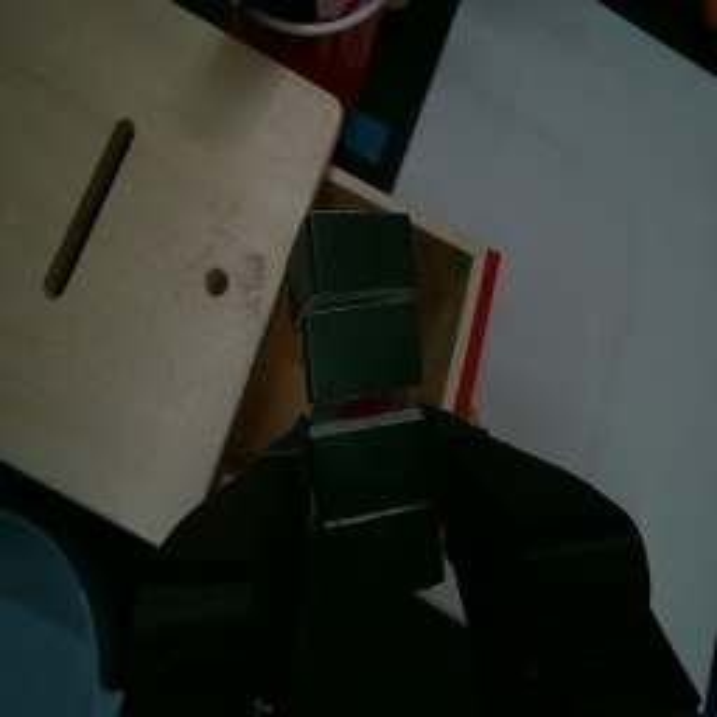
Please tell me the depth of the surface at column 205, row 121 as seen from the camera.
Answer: 18.1 cm or so.
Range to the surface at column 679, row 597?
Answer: Roughly 28.3 cm from the viewpoint.
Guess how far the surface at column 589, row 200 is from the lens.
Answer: 31.7 cm from the camera.
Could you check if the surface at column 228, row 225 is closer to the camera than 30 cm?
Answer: yes
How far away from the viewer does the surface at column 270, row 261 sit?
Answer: It's 17.6 cm away.
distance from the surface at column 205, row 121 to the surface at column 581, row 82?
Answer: ~28.8 cm
